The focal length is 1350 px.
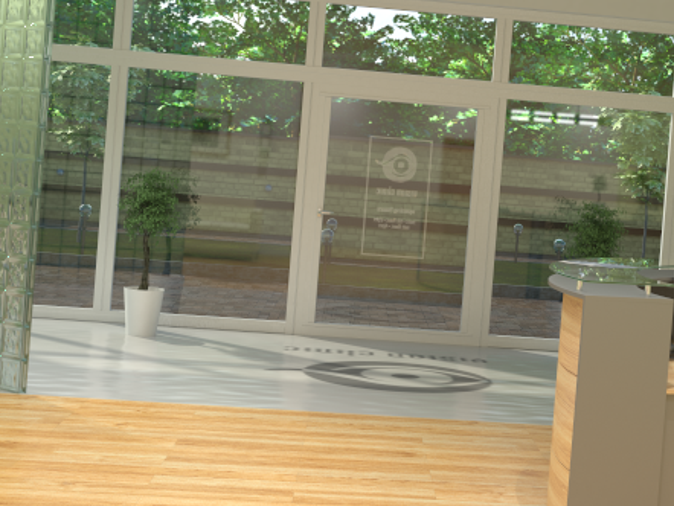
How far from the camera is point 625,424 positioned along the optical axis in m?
5.36

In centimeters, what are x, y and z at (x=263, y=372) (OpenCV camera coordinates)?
(-51, 84, 974)

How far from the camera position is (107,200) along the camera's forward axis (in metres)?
11.9

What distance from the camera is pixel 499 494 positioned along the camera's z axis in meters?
6.48

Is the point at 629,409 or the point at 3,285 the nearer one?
the point at 629,409

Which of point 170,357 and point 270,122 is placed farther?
point 270,122

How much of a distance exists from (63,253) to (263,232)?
1.70 m

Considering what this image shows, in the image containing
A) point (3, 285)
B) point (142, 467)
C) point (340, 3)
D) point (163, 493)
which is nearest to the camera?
point (163, 493)

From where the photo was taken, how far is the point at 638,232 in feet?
39.0

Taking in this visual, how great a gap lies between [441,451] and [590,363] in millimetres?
2224

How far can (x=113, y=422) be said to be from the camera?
25.2 feet

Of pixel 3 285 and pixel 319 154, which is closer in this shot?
pixel 3 285

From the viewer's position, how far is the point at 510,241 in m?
11.9

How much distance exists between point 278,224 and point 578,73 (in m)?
2.96

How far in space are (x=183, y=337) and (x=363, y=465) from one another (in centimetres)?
458

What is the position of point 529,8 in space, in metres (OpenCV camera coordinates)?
(1.68, -2.14, 11.63)

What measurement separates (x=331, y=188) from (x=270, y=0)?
1.71m

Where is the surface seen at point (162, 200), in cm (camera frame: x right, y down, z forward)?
(-140, -43, 1122)

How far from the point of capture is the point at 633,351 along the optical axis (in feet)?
17.5

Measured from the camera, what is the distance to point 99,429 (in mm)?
7499

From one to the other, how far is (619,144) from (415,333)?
97.3 inches

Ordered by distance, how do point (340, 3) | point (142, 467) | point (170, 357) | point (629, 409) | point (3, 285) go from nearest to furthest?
point (629, 409), point (142, 467), point (3, 285), point (170, 357), point (340, 3)

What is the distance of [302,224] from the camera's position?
11.9m
